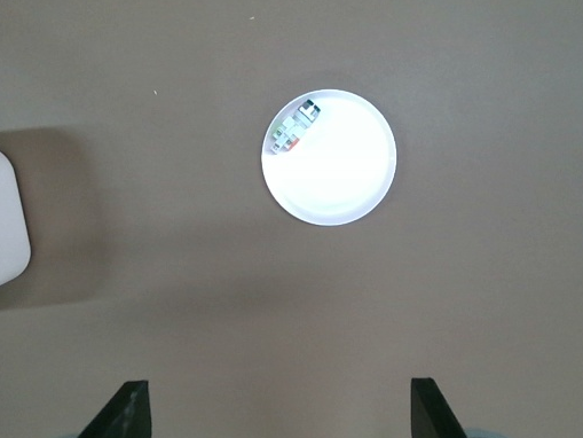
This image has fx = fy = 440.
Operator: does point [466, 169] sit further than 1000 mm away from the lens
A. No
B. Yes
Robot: A. No
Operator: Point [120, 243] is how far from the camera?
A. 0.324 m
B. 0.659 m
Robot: B. 0.659 m
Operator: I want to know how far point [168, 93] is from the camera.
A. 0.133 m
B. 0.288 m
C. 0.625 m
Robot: C. 0.625 m
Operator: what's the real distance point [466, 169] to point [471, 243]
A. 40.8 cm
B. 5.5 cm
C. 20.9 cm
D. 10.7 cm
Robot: D. 10.7 cm
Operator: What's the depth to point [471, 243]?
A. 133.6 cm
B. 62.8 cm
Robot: B. 62.8 cm
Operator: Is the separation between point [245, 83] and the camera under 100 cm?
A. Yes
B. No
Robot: A. Yes
